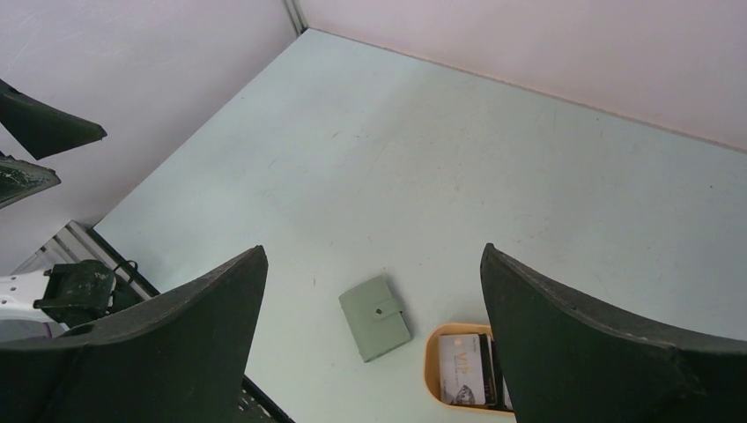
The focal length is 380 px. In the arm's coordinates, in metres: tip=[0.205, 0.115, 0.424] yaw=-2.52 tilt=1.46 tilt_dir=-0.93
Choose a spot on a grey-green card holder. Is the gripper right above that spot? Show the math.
Grey-green card holder: at (372, 307)
Spot straight below the gripper: (437, 391)
Error right in the image ≈ -0.082 m
Error up in the image ≈ 0.112 m
Image right, in the arm's axes = (cos(yaw), sin(yaw)) = (cos(-2.52), sin(-2.52)) = (-0.813, -0.582)
Image up, in the arm's axes = (-sin(yaw), cos(yaw)) = (0.582, -0.813)
Move = error right × image right + error up × image up = -0.082 × (-0.813, -0.582) + 0.112 × (0.582, -0.813) = (0.132, -0.043) m
New position = tip + move = (0.205, 0.115) + (0.132, -0.043) = (0.337, 0.072) m
Length of the move = √(0.132² + (-0.043)²) = 0.139 m
Lined up (within 0.02 m)? 0.139 ≥ 0.02, so no
